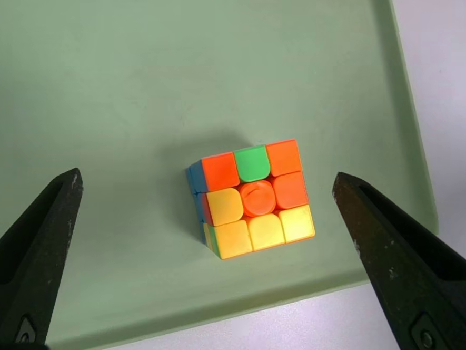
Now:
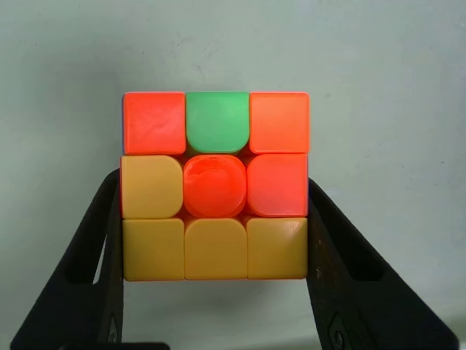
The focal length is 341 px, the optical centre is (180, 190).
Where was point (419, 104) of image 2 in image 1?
[310, 150]
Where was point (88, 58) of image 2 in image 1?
[100, 103]
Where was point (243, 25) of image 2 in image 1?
[209, 92]
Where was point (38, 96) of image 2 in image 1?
[60, 127]
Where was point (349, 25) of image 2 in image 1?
[272, 100]
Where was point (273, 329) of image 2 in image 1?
[226, 291]
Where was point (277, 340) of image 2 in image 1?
[229, 298]
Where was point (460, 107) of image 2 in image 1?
[330, 153]
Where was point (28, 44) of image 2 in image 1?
[52, 88]
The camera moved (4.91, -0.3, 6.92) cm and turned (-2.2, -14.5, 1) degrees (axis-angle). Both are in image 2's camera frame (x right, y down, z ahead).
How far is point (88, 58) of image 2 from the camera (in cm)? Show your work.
In image 1: (100, 103)
Lens distortion: small
Without the rotation = (100, 103) rotated by (2.2, 14.5, -1) degrees = (186, 92)
Disparity in x = 186 - 88 = 98 px
Pixels from centre = 186 - 180 = 6 px
Depth = (focal length · move right - pixels from centre · move ahead) / disparity = (341 · 4.91 - 6 · 6.92) / 98 = (1674.31 - 41.52) / 98 = 1632.79 / 98 = 16.7 cm
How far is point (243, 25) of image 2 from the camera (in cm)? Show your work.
In image 1: (209, 92)
Lens distortion: small
Without the rotation = (209, 92) rotated by (2.2, 14.5, -1) degrees = (299, 70)
Disparity in x = 299 - 243 = 56 px
Pixels from centre = 299 - 180 = 119 px
Depth = (focal length · move right - pixels from centre · move ahead) / disparity = (341 · 4.91 - 119 · 6.92) / 56 = (1674.31 - 823.48) / 56 = 850.83 / 56 = 15.2 cm
